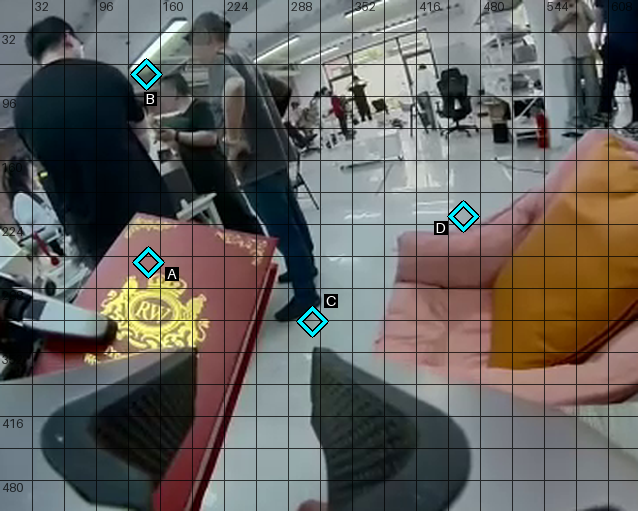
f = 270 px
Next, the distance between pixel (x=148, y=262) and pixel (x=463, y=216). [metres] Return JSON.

{"answer_m": 2.30}

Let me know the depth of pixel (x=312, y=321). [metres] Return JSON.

{"answer_m": 1.53}

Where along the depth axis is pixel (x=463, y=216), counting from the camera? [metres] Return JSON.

{"answer_m": 2.07}

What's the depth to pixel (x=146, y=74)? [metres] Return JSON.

{"answer_m": 3.28}

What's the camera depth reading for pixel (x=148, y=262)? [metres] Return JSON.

{"answer_m": 0.22}

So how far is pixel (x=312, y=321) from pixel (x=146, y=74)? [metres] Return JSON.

{"answer_m": 4.80}

